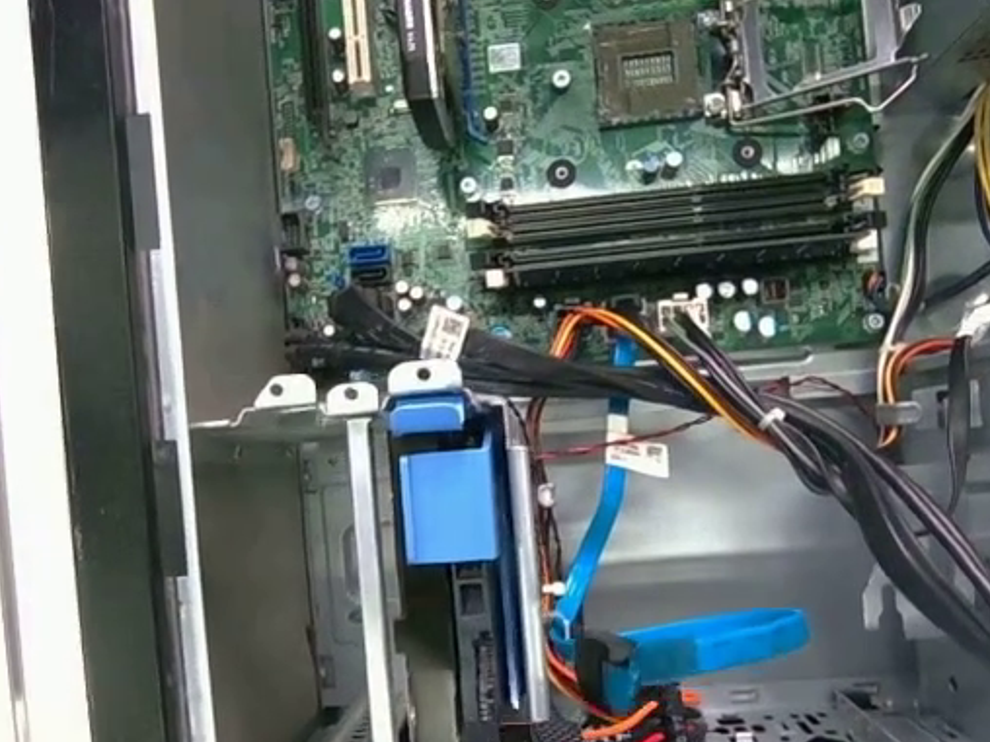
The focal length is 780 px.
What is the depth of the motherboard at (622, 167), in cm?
31.8
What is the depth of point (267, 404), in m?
0.187
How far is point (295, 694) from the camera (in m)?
0.300
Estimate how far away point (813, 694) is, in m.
0.324
